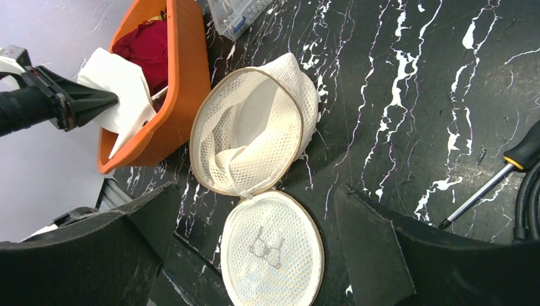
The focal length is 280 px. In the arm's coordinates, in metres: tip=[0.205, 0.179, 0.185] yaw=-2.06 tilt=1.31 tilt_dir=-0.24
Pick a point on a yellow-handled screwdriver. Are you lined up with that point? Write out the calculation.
Yellow-handled screwdriver: at (522, 156)
Where the gripper would land if it went straight down: (378, 216)
Offset right in the picture ≈ 0.116 m
Offset up in the picture ≈ 0.031 m
Picture right, in the arm's axes = (cos(yaw), sin(yaw)) = (cos(-2.06), sin(-2.06)) = (-0.470, -0.883)
Picture up, in the arm's axes = (-sin(yaw), cos(yaw)) = (0.883, -0.470)
Move = offset right × picture right + offset up × picture up = 0.116 × (-0.470, -0.883) + 0.031 × (0.883, -0.470) = (-0.027, -0.117) m
Target = tip + move = (0.205, 0.179) + (-0.027, -0.117) = (0.178, 0.062) m
Length of the move = √((-0.027)² + (-0.117)²) = 0.120 m
Lined up (within 0.02 m)? 0.120 ≥ 0.02, so no
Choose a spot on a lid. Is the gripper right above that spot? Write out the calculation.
Lid: at (272, 254)
Where the gripper would land if it went straight down: (378, 216)
Offset right in the picture ≈ -0.136 m
Offset up in the picture ≈ -0.035 m
Picture right, in the arm's axes = (cos(yaw), sin(yaw)) = (cos(-2.06), sin(-2.06)) = (-0.470, -0.883)
Picture up, in the arm's axes = (-sin(yaw), cos(yaw)) = (0.883, -0.470)
Move = offset right × picture right + offset up × picture up = -0.136 × (-0.470, -0.883) + (-0.035) × (0.883, -0.470) = (0.033, 0.137) m
Target = tip + move = (0.205, 0.179) + (0.033, 0.137) = (0.238, 0.316) m
Length of the move = √(0.033² + 0.137²) = 0.141 m
Lined up (within 0.02 m)? 0.141 ≥ 0.02, so no
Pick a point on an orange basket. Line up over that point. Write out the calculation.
Orange basket: at (163, 134)
Where the gripper would land if it went straight down: (378, 216)
Offset right in the picture ≈ -0.300 m
Offset up in the picture ≈ 0.152 m
Picture right, in the arm's axes = (cos(yaw), sin(yaw)) = (cos(-2.06), sin(-2.06)) = (-0.470, -0.883)
Picture up, in the arm's axes = (-sin(yaw), cos(yaw)) = (0.883, -0.470)
Move = offset right × picture right + offset up × picture up = -0.300 × (-0.470, -0.883) + 0.152 × (0.883, -0.470) = (0.275, 0.193) m
Target = tip + move = (0.205, 0.179) + (0.275, 0.193) = (0.480, 0.372) m
Length of the move = √(0.275² + 0.193²) = 0.336 m
Lined up to begin with (within 0.02 m)? 0.336 ≥ 0.02, so no
